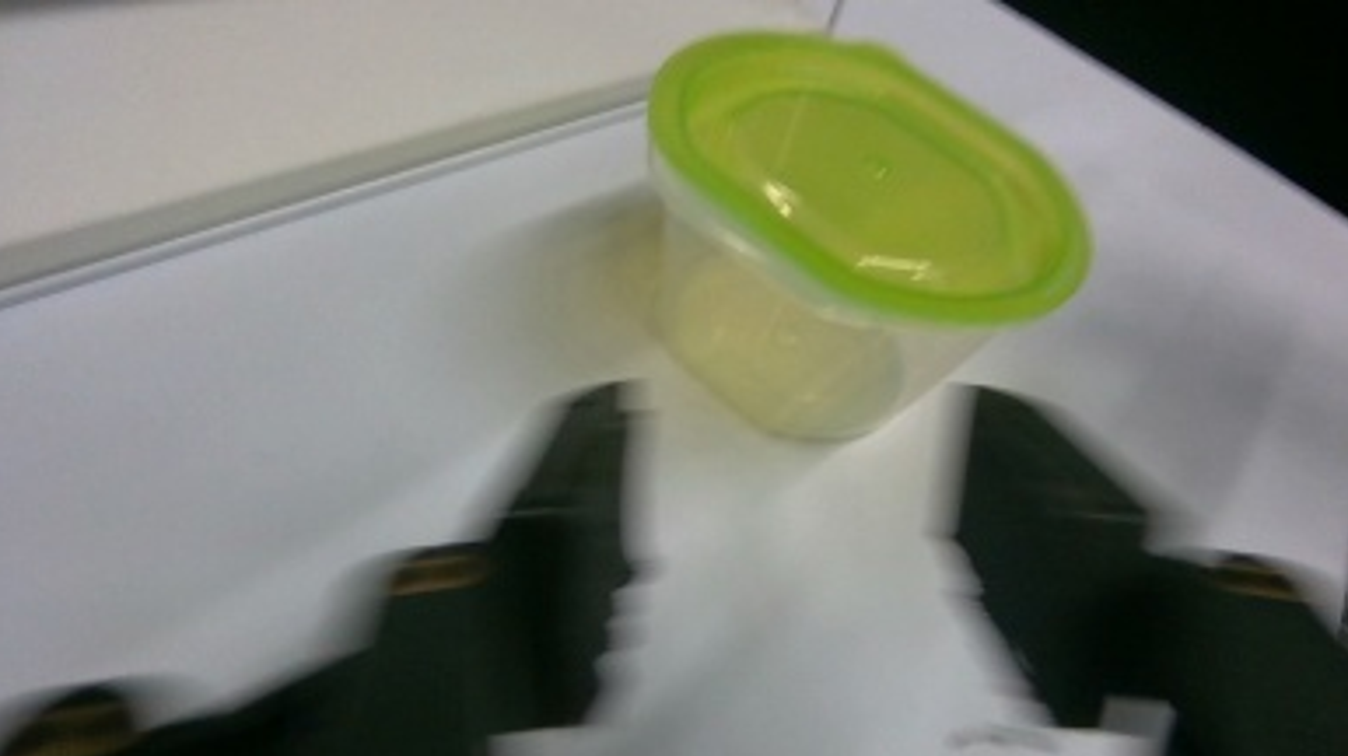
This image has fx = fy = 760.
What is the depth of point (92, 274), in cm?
16.3
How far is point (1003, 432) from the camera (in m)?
0.089
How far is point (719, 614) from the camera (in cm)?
16.0
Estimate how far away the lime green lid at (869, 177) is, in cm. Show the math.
Physical size ≈ 10.1 cm
Opposite edges: (680, 53), (1058, 300)
Size in pixels = sqrt((1058 - 680)^2 + (300 - 53)^2) = 452 px
Depth = focal length * physical size / size in pixels = 760 * 10.1 / 452 = 17.0 cm
